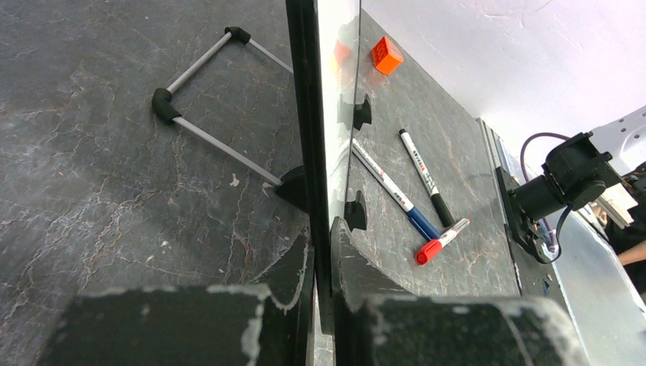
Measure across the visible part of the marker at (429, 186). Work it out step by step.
True span ≈ 13.7 cm
Edge pixels: (400, 130), (450, 225)
Span in pixels = √((450 - 400)² + (225 - 130)²) = 107 px
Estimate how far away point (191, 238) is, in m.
0.183
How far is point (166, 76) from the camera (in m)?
0.236
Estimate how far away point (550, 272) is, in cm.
50.4
